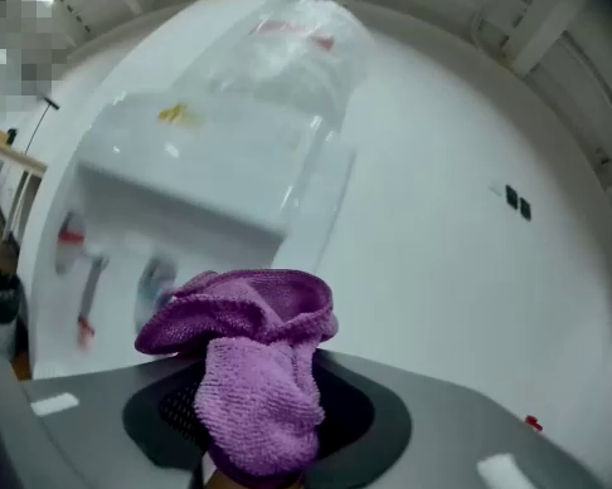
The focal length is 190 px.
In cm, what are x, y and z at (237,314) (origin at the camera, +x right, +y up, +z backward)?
(-3.1, -3.3, -8.0)

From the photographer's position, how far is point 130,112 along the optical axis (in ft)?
0.385

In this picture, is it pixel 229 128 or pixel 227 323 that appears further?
pixel 229 128

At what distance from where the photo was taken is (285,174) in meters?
0.124

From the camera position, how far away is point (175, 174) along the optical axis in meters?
0.113

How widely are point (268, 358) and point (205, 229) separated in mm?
119

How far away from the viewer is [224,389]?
55mm

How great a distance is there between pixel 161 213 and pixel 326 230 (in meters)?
0.145

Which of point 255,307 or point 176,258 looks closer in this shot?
point 255,307

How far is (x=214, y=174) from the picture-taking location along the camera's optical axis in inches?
4.62

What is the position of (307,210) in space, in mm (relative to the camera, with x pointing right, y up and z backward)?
(1, 22, -124)

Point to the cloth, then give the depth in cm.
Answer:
(255, 380), 5.9 cm

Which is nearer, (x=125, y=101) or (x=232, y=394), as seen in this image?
(x=232, y=394)

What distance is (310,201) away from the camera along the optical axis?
0.410 ft

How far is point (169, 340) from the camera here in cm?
7.0

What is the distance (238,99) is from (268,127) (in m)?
0.042

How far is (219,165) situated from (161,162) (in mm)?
49

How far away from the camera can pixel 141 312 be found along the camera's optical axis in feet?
0.275

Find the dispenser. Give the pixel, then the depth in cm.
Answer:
(198, 166), 11.7 cm
